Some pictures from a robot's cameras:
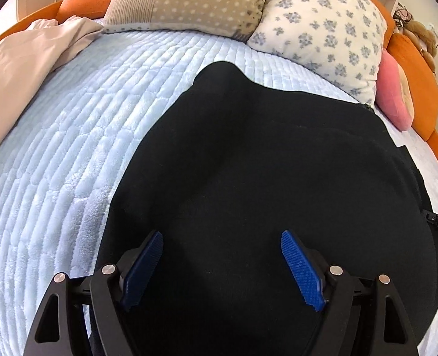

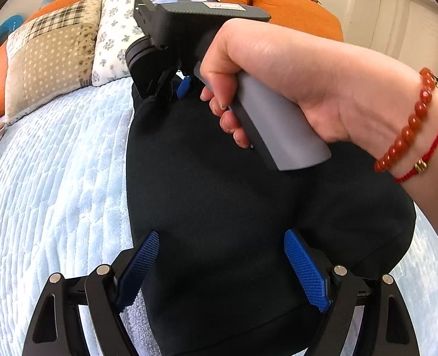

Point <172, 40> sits 8.7 centimetres from the camera.
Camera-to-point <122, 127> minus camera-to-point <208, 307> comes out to 16.2 centimetres.
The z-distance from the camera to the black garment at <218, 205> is 13.1 centimetres.
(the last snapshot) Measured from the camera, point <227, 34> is 6.3 centimetres away.
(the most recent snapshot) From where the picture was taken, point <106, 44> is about 34.6 centimetres away.
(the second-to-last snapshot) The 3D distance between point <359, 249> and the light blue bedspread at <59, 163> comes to 27.4 centimetres.
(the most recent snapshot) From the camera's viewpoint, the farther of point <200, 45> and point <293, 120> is point <200, 45>.
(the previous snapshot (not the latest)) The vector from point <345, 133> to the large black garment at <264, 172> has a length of 11.3 centimetres.
